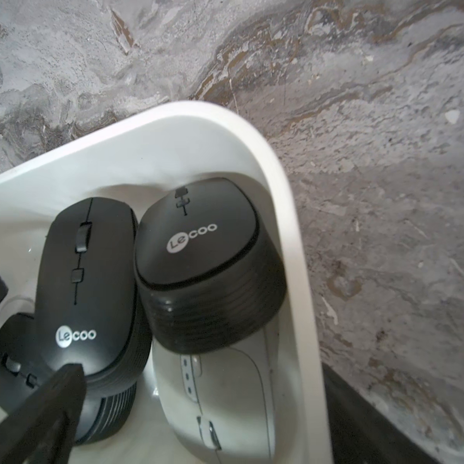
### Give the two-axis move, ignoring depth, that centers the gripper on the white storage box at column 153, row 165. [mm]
left 24 millimetres, then up 54 millimetres

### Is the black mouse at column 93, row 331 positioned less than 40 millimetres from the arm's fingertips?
no

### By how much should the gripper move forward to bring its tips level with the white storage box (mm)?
74 millimetres

